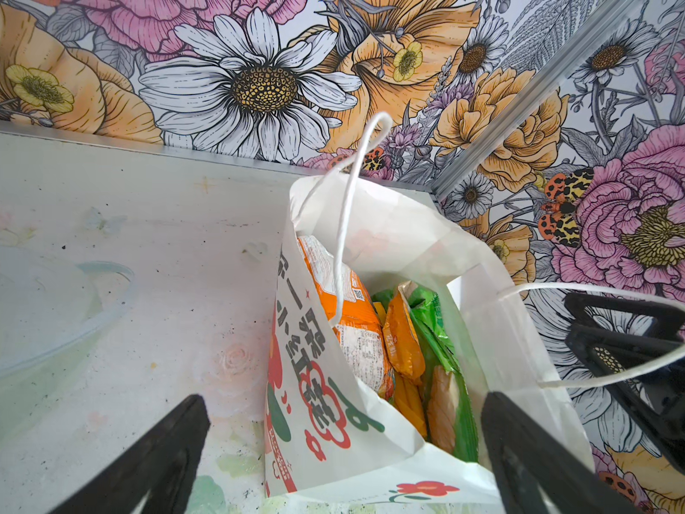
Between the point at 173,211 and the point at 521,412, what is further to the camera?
the point at 173,211

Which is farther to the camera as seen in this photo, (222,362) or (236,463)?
(222,362)

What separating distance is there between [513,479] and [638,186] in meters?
0.68

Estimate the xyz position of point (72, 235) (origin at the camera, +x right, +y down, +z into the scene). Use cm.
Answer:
(-32.5, -2.4, 35.1)

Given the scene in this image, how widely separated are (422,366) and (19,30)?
0.56 meters

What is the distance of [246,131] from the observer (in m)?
0.53

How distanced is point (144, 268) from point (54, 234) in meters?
0.10

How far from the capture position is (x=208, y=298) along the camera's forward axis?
0.39 meters

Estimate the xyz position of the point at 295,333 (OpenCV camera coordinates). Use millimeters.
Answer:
(-30, 46, 188)

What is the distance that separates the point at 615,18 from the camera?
52.4cm

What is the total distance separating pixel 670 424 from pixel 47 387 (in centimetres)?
48.2

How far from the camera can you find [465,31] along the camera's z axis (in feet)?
1.60

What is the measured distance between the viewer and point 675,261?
482mm

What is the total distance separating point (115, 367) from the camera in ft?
1.02

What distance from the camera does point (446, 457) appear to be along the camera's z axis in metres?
0.14

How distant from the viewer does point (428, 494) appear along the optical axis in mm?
186

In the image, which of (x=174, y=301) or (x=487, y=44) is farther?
(x=487, y=44)
